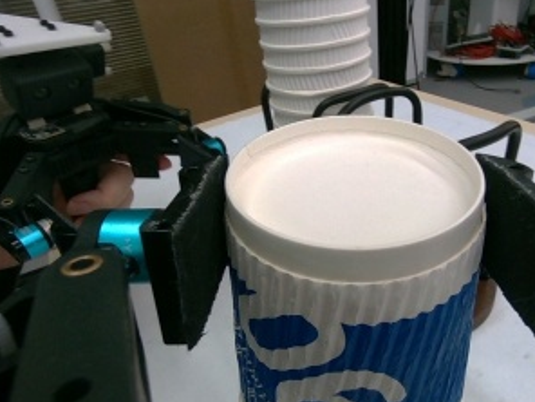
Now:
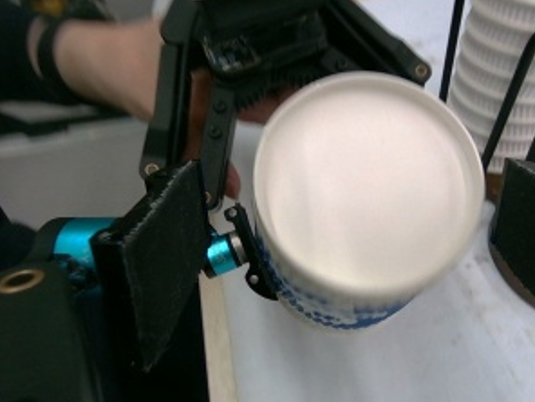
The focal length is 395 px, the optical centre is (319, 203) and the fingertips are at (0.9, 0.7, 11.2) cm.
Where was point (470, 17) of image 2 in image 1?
[275, 116]
